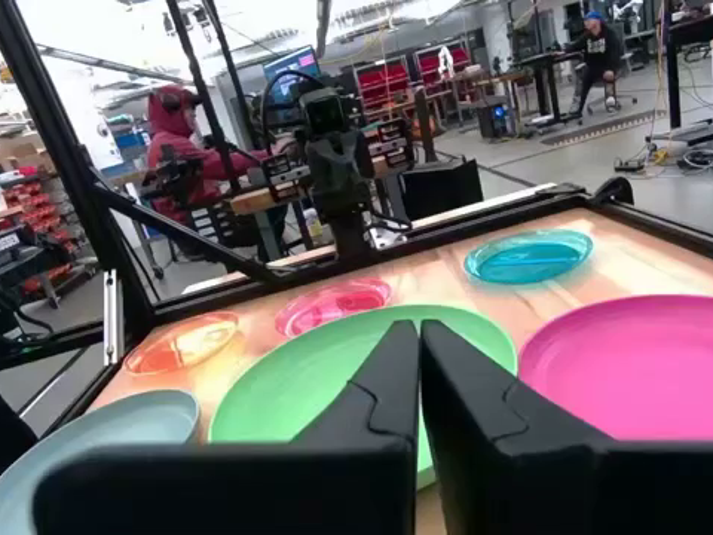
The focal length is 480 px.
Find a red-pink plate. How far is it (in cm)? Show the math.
Position in the image: (355, 296)
Edge pixels: (275, 323), (387, 285)
Apparent span = √((387 - 275)² + (323 - 285)²) = 118 px
True span ≈ 15.6 cm
Depth = focal length × true span / apparent span = 480 × 15.6 / 118 = 63.5 cm
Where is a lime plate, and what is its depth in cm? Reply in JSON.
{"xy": [288, 387], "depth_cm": 44.0}
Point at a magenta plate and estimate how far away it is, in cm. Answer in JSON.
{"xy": [669, 366], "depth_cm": 35.4}
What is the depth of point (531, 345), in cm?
39.4
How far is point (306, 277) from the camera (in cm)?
75.9
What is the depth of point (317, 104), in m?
0.591
